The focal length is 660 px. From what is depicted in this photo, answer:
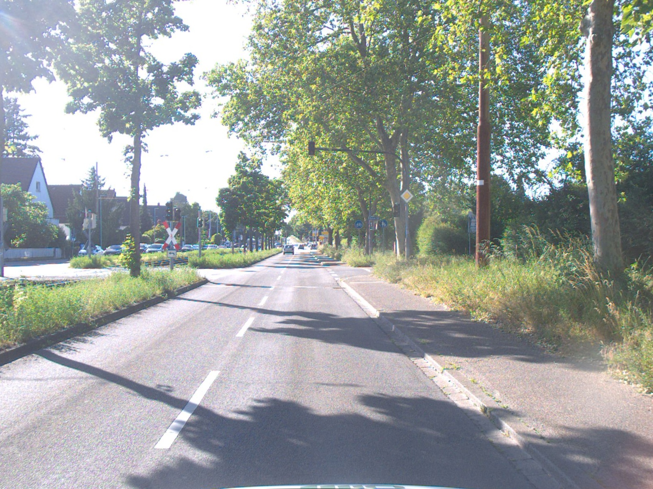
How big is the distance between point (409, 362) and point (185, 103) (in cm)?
1533

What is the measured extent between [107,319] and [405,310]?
6.18m

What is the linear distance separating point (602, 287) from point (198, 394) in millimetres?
5112

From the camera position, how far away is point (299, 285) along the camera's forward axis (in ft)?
80.4

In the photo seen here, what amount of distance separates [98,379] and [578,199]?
2207cm

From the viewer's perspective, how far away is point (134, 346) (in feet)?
31.5

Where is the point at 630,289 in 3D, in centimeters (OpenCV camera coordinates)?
(397, 56, 868)

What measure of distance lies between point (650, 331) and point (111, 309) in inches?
409

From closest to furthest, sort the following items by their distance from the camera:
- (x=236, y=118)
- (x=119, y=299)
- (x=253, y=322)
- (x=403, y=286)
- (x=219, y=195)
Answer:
(x=253, y=322)
(x=119, y=299)
(x=403, y=286)
(x=236, y=118)
(x=219, y=195)

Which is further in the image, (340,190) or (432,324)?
(340,190)

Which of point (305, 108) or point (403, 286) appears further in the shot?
point (305, 108)

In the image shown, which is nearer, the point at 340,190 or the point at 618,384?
the point at 618,384

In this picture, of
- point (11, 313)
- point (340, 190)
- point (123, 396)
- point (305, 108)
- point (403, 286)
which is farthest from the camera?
point (340, 190)

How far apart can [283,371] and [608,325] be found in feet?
13.4

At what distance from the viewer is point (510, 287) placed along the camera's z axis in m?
12.3

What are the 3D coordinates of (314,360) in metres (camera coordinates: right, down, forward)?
(-0.17, 1.46, 8.70)

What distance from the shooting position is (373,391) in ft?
22.4

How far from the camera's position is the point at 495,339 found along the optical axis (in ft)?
32.2

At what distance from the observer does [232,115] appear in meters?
31.6

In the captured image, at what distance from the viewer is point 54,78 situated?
1203 cm

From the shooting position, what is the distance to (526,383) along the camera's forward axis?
6.86 m

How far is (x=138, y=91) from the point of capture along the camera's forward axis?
19267 millimetres

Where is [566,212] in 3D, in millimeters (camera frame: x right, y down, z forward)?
(9123, -1175, 25137)
